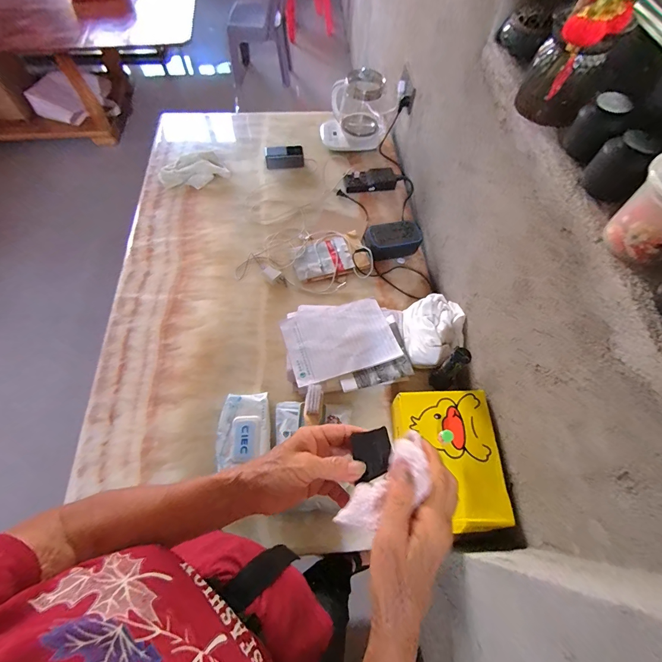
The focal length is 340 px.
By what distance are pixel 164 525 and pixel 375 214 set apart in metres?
0.981

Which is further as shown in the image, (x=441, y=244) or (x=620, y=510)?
(x=441, y=244)

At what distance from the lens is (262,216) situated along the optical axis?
3.549 feet

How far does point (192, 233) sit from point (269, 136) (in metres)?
0.492

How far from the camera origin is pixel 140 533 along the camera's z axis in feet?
1.012

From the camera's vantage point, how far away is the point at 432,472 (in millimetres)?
288

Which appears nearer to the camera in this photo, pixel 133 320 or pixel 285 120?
pixel 133 320

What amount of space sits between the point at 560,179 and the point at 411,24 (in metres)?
0.996

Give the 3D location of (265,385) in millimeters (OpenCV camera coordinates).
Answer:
(-155, 130, 814)

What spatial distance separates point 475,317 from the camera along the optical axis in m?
0.775

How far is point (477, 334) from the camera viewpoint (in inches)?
30.13

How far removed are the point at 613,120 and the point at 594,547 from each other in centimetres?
58.0

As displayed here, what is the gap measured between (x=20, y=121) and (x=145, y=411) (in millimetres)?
1930

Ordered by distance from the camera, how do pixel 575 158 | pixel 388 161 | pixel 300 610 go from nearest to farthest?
pixel 300 610
pixel 575 158
pixel 388 161

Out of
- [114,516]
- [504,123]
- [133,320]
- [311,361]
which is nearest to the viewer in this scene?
[114,516]

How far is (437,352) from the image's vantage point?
2.658 feet

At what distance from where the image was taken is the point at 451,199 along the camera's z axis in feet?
2.836

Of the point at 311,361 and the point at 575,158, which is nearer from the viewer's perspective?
the point at 575,158

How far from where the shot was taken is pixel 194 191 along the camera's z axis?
112.4cm

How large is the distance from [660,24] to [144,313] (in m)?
1.083

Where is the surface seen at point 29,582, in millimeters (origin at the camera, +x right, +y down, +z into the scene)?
(-209, 174, 238)

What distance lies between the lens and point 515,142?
0.603m

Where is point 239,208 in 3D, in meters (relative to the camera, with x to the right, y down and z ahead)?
(-0.291, -0.387, 1.090)
